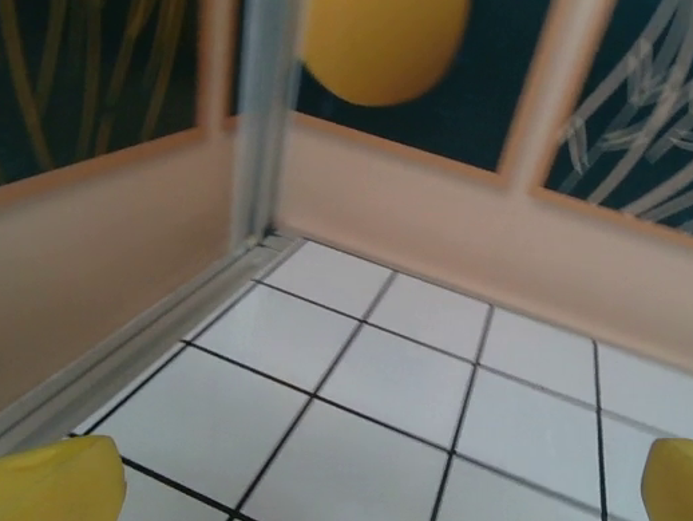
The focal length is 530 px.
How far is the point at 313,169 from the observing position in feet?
1.860

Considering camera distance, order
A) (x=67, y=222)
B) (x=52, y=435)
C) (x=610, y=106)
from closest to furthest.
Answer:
(x=52, y=435) < (x=67, y=222) < (x=610, y=106)

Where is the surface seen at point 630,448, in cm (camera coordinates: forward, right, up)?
(36.9, 20.7, -13.6)

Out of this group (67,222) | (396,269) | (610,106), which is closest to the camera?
(67,222)

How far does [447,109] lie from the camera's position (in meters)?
0.490

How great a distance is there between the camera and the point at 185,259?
19.56 inches

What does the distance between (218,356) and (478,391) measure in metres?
0.194

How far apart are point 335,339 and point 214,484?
0.156 metres

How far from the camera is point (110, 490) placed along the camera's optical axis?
93 millimetres

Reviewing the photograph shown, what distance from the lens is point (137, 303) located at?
43.8 cm

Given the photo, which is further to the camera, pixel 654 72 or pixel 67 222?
pixel 654 72

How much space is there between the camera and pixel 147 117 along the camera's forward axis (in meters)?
0.408

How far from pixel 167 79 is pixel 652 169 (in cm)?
40.7

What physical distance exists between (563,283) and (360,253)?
214mm

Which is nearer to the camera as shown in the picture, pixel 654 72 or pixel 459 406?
pixel 459 406

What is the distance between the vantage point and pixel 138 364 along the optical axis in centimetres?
36.3

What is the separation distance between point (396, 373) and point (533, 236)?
0.209m

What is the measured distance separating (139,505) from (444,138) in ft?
1.271

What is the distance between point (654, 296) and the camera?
482 mm

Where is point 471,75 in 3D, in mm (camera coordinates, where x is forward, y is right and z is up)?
(470, 112, 165)

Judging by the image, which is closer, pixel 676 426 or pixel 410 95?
pixel 676 426

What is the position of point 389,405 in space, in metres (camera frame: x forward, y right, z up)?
(0.367, 0.031, -0.101)

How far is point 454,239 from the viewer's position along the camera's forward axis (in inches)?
21.14
